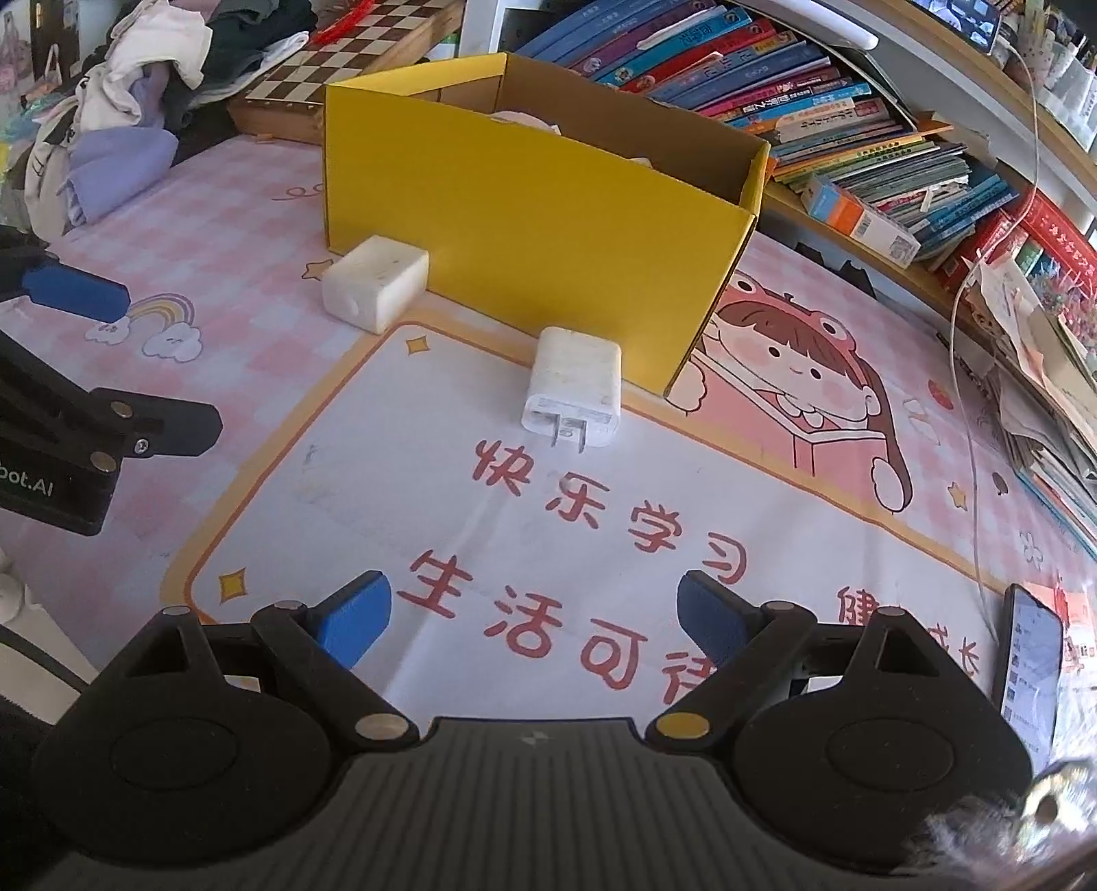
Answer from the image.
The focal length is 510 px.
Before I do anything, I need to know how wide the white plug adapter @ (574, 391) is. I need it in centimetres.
4.2 cm
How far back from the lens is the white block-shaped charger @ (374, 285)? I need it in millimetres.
244 mm
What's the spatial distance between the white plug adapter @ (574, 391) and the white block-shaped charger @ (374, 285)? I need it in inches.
4.6 in
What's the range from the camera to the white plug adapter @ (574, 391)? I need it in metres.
0.227 m
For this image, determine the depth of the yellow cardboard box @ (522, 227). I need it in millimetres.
235 mm
